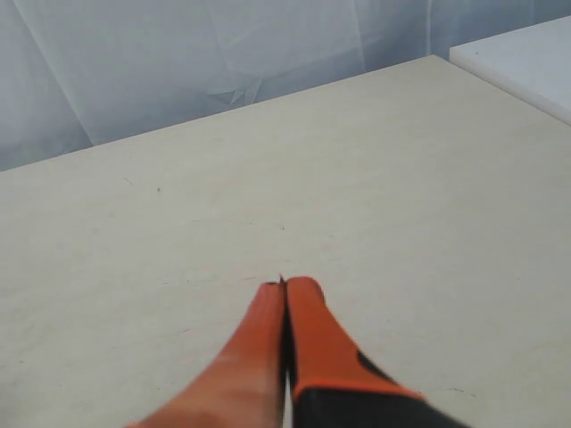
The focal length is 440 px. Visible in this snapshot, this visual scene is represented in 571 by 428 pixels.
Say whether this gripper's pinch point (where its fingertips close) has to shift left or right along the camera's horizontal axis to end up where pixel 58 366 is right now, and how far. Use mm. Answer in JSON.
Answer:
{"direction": "left", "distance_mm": 173}

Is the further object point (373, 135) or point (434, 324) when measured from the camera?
point (373, 135)

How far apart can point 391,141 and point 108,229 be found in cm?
32.7

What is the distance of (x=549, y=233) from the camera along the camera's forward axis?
346 millimetres

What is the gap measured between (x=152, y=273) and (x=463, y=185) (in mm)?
300

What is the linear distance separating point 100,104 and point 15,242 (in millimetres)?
268

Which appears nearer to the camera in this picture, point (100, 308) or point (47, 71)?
point (100, 308)

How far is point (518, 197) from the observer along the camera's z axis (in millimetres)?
386

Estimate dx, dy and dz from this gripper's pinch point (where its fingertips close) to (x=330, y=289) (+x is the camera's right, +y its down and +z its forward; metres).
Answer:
(0.035, 0.039, 0.225)

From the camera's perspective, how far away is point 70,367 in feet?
1.09

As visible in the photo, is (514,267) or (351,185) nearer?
(514,267)

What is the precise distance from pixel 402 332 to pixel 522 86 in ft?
1.23

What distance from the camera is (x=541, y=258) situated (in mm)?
329

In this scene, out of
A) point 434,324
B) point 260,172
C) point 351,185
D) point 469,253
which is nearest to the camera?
point 434,324

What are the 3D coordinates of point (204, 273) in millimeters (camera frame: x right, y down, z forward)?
(-70, 67, 388)

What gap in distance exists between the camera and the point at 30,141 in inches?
27.32

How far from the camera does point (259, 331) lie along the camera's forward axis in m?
0.09

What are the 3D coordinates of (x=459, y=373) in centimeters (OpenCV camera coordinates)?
(10.7, 10.8, 27.1)

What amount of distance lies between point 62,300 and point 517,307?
36.8 centimetres

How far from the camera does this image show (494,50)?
62.2cm

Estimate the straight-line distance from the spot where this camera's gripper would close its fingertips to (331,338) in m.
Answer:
0.04

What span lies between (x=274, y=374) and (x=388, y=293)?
0.27 metres

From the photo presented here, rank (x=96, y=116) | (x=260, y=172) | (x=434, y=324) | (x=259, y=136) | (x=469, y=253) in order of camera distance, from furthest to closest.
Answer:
(x=96, y=116), (x=259, y=136), (x=260, y=172), (x=469, y=253), (x=434, y=324)

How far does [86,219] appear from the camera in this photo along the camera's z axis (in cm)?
49.9

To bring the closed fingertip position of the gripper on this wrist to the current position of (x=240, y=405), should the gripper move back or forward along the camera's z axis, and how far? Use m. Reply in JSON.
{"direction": "back", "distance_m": 0.055}

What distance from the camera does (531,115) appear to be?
1.602ft

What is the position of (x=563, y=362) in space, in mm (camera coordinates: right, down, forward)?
(166, 98, 263)
